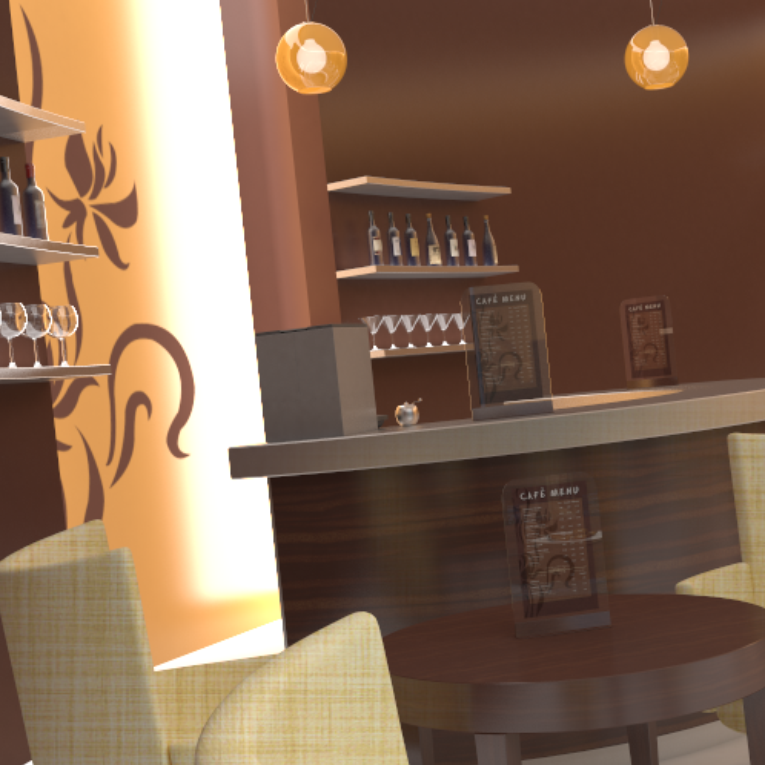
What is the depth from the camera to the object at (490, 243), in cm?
777.4
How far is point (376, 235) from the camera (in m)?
6.941
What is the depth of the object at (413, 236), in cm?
724.8
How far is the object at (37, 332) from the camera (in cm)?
464.9
